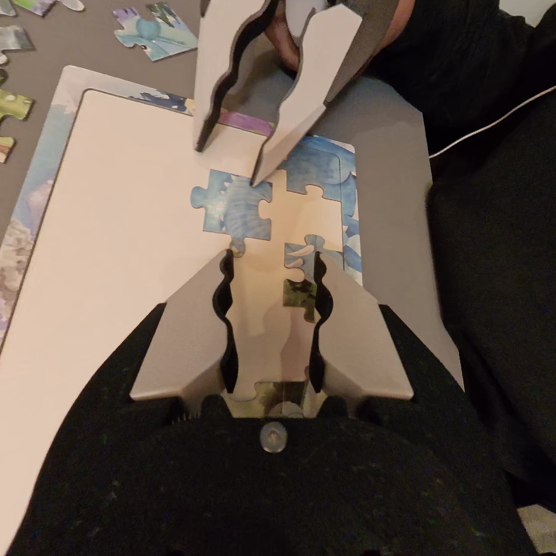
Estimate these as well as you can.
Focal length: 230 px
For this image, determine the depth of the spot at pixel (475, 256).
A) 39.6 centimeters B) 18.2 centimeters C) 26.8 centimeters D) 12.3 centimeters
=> B
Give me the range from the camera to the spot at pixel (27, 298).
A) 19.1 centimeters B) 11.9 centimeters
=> B
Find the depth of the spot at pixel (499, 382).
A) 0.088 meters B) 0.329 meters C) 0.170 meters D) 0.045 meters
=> C
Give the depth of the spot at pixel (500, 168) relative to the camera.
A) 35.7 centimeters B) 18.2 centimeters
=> B
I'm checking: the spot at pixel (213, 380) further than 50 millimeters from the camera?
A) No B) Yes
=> B
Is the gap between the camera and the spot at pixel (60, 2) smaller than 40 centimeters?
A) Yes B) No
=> A
